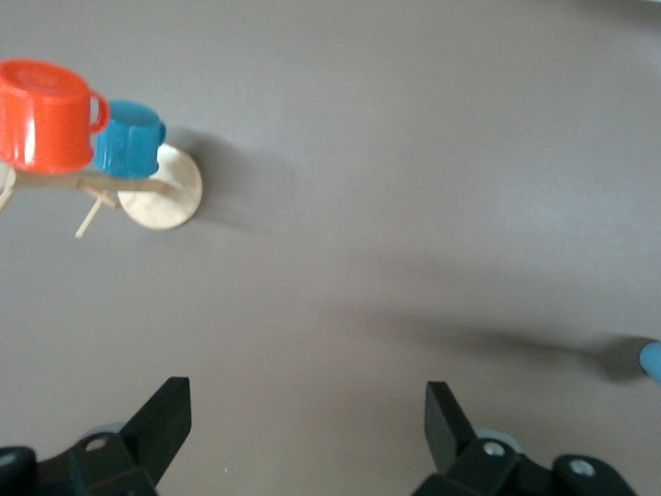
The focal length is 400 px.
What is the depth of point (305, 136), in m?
0.60
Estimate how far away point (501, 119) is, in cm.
59.2
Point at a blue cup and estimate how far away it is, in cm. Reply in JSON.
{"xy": [134, 134], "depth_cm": 45.9}
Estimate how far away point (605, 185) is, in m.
0.60
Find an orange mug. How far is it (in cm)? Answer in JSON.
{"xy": [46, 131], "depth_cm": 32.8}
